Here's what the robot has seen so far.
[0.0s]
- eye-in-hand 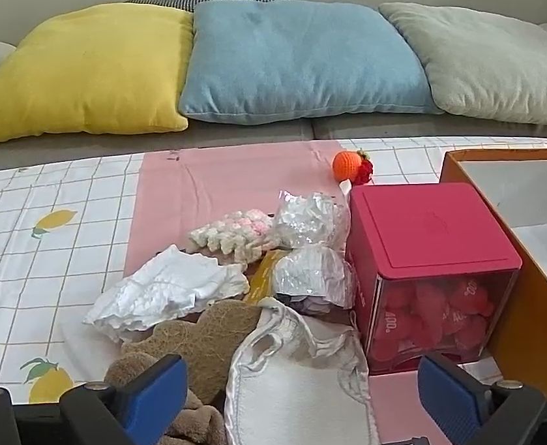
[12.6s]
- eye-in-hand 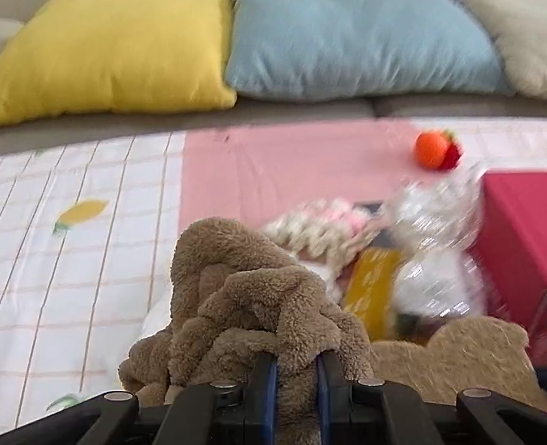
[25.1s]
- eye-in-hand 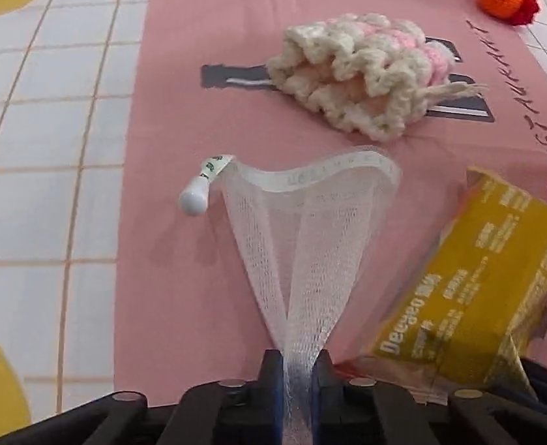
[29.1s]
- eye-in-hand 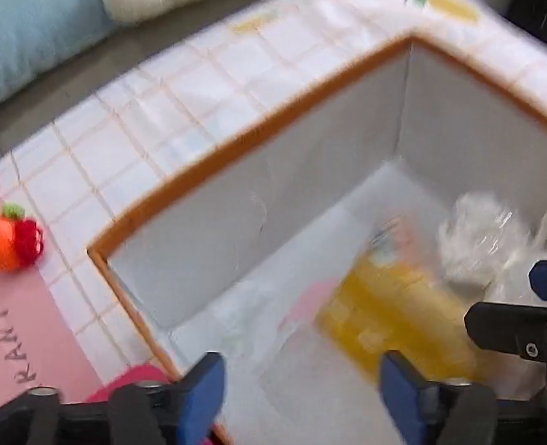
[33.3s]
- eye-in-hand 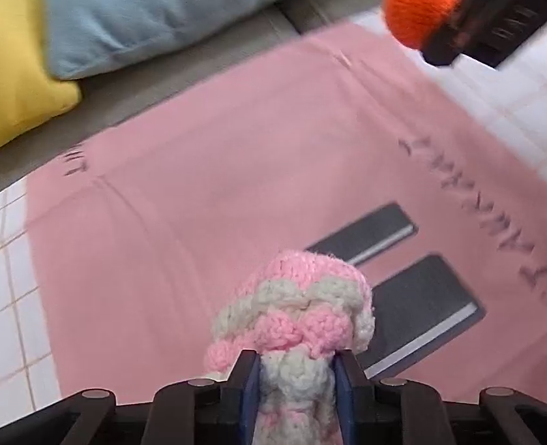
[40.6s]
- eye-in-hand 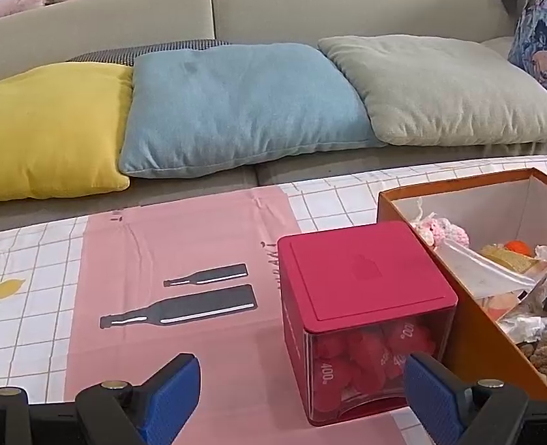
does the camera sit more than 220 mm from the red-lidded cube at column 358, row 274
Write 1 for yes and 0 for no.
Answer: 1
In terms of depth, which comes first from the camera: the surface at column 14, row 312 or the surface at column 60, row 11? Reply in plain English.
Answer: Should be the surface at column 14, row 312.
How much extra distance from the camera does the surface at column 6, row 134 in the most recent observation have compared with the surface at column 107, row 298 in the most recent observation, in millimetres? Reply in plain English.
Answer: It's 196 mm farther away.
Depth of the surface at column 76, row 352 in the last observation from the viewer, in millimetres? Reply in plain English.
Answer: 466 mm.
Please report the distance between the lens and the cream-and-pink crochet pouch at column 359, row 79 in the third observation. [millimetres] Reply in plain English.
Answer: Approximately 222 mm.
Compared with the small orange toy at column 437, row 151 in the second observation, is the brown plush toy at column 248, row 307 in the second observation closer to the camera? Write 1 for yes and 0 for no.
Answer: 1
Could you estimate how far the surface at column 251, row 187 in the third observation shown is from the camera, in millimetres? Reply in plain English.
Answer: Roughly 178 mm.
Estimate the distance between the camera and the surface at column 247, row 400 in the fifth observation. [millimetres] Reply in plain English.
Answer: It's about 107 mm away.
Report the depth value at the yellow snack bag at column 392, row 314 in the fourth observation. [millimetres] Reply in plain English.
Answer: Roughly 210 mm from the viewpoint.
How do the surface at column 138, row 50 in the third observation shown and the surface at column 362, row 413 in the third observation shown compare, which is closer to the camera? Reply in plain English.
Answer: The surface at column 362, row 413 in the third observation shown, I think.
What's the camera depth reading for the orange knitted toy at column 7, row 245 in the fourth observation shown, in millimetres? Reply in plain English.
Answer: Its depth is about 313 mm.
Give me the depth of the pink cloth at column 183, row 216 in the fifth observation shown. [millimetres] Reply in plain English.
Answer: Roughly 284 mm from the viewpoint.
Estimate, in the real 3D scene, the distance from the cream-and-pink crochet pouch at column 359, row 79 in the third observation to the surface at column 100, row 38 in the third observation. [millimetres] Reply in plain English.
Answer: They're about 154 mm apart.
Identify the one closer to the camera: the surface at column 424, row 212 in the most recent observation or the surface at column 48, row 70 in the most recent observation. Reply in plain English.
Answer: The surface at column 424, row 212 in the most recent observation is nearer the lens.
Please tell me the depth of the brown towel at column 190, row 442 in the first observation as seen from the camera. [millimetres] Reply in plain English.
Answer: About 297 mm.
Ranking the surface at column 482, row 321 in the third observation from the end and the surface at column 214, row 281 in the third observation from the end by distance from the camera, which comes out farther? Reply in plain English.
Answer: The more distant is the surface at column 214, row 281 in the third observation from the end.
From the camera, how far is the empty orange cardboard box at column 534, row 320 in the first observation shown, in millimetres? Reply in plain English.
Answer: Somewhere near 335 mm.
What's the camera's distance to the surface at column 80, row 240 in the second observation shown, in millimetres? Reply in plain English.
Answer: It's 451 mm away.
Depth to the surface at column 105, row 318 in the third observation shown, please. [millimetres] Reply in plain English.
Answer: 170 mm.
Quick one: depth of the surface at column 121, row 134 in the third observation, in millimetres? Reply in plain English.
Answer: Around 220 mm.
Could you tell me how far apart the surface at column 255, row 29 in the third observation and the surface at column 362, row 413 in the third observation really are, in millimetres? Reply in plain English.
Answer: Just about 247 mm.
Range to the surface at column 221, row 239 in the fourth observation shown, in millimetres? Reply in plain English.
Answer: Roughly 261 mm.
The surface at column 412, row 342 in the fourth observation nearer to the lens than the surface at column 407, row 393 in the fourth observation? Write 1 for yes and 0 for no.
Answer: 0
